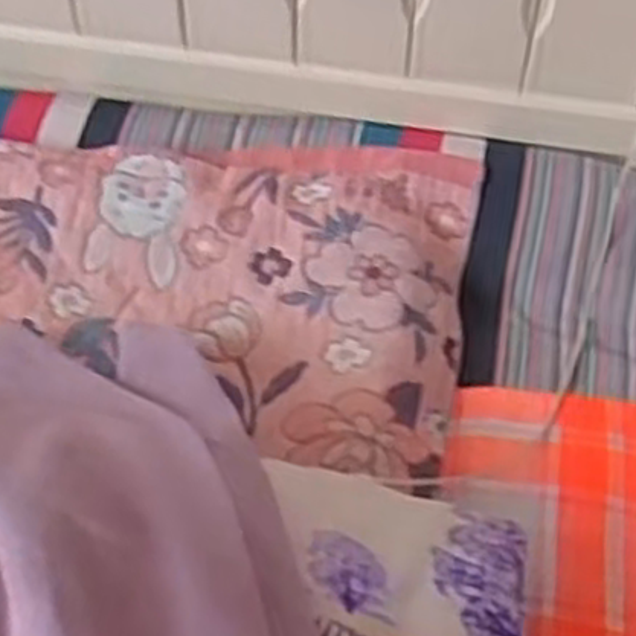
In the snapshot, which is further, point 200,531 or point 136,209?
point 136,209

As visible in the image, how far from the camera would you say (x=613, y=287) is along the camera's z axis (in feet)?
3.210

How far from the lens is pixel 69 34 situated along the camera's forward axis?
98.6 cm

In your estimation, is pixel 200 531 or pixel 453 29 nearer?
pixel 200 531

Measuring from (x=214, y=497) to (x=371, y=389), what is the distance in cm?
23.7

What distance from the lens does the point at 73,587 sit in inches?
22.72

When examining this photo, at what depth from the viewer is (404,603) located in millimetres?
694

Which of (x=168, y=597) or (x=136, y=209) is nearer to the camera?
(x=168, y=597)

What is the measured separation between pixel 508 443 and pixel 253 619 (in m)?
0.359

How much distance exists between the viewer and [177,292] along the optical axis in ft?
3.071

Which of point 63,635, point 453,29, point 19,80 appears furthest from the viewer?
point 19,80

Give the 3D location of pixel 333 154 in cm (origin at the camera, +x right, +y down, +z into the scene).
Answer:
(1.4, -15.0, 100.6)

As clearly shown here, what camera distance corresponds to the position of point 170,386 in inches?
31.67

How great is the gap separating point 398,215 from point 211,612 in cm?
46.0

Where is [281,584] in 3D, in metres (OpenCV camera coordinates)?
(-0.020, 0.146, 0.651)

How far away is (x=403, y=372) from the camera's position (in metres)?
0.909

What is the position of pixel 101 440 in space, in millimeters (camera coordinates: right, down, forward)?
(-135, 74, 717)

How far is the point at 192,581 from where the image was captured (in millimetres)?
606

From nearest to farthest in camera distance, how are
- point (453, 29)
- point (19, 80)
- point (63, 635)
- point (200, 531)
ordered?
point (63, 635), point (200, 531), point (453, 29), point (19, 80)

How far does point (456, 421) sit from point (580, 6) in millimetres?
359

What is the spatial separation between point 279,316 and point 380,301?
0.084 meters

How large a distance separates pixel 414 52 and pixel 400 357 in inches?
10.52

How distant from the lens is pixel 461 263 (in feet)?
3.219
